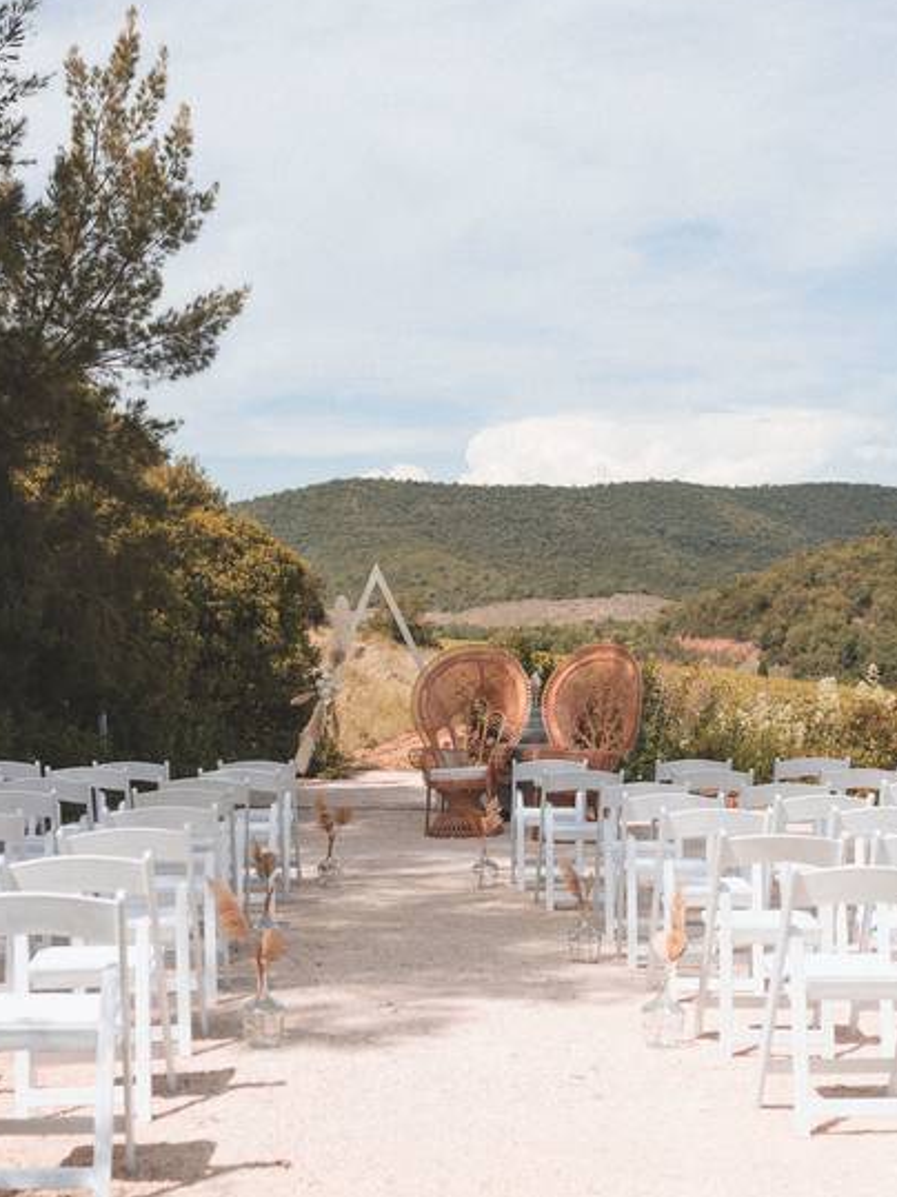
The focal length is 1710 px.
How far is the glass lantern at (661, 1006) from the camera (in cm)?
717.8
